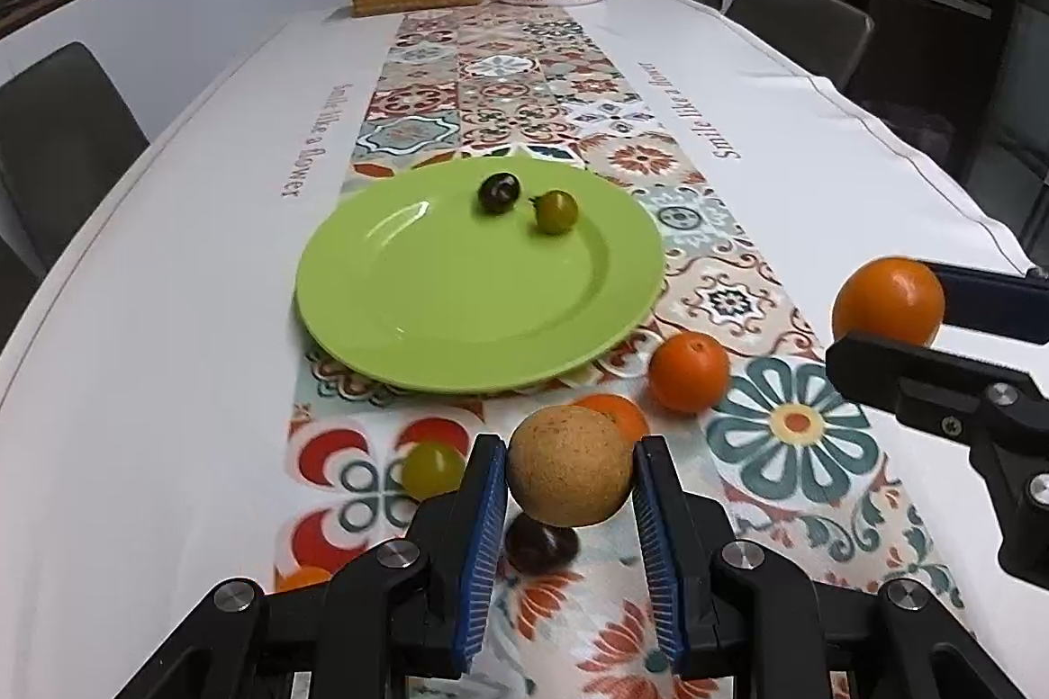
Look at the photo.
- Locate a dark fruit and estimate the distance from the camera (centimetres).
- (542, 546), 19.3 cm
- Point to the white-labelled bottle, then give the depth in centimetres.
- There isn't a white-labelled bottle in this view.
